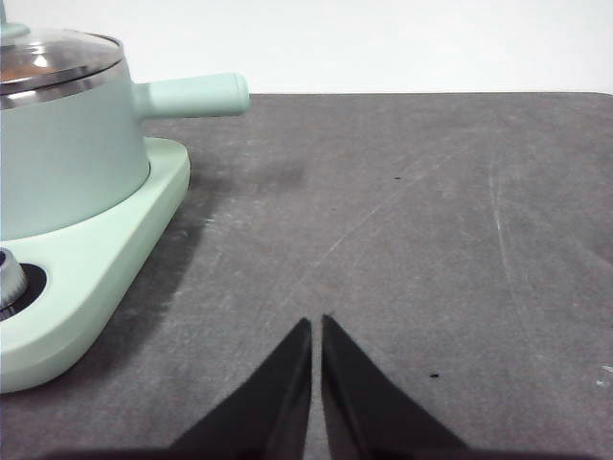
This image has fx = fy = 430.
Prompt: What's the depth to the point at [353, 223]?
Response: The z-distance from the camera to the point at [353, 223] is 37.9 cm.

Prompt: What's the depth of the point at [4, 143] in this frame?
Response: From where the picture was taken, the point at [4, 143] is about 23.9 cm away.

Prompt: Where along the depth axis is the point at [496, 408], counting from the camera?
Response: Measured from the camera, the point at [496, 408] is 23.0 cm away.

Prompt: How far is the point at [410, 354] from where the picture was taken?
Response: Along the camera's viewing axis, the point at [410, 354] is 26.0 cm out.

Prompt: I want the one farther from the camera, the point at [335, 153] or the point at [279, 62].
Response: Of the point at [335, 153] and the point at [279, 62], the one farther from the camera is the point at [279, 62].

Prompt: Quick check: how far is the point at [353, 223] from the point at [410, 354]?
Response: Measured in 3D, the distance from the point at [353, 223] to the point at [410, 354] is 14.5 cm.

